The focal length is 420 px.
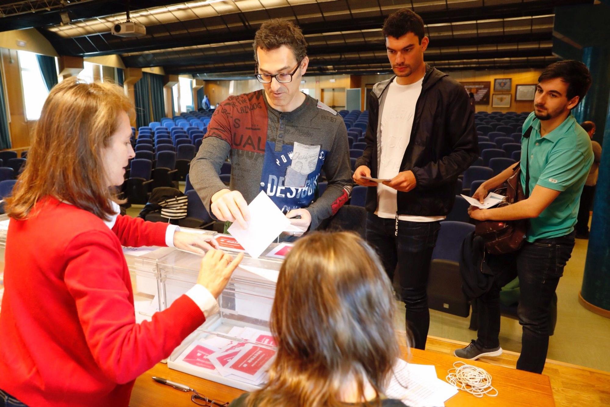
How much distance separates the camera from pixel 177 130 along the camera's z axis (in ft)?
40.7

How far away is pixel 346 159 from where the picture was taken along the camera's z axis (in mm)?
1877

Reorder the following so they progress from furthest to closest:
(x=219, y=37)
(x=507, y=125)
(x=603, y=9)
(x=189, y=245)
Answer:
(x=507, y=125)
(x=219, y=37)
(x=603, y=9)
(x=189, y=245)

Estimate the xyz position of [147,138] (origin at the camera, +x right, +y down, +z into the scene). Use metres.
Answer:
(-4.40, -1.82, 11.62)

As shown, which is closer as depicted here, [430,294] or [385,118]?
[385,118]

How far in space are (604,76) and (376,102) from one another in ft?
24.7

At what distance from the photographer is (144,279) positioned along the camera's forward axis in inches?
56.6

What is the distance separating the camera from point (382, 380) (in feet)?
2.72

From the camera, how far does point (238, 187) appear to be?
1.78 m

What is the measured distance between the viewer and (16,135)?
41.1ft

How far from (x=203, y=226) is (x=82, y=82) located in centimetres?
319

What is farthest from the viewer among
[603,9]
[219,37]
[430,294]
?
[219,37]

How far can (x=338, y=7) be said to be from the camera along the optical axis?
10.4 meters

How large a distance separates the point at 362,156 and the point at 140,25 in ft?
27.5

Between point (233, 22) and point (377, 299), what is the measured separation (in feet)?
39.7

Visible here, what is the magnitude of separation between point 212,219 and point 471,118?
3178 mm

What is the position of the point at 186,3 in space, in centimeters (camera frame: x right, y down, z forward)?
(-254, -429, 892)

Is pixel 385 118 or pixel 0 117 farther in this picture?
pixel 0 117

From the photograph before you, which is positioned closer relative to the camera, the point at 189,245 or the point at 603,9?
the point at 189,245

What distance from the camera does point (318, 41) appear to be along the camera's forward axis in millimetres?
14367

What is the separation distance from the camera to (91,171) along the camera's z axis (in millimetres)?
935

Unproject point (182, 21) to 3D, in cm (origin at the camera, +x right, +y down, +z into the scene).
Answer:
(-349, -519, 1188)

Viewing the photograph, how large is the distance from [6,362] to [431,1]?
10.3 metres
